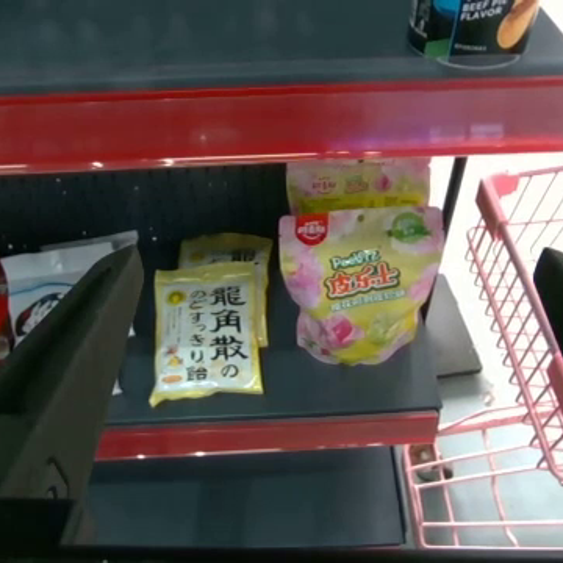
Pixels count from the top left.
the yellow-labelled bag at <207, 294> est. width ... 12 centimetres.
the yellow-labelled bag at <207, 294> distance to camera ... 66 centimetres.
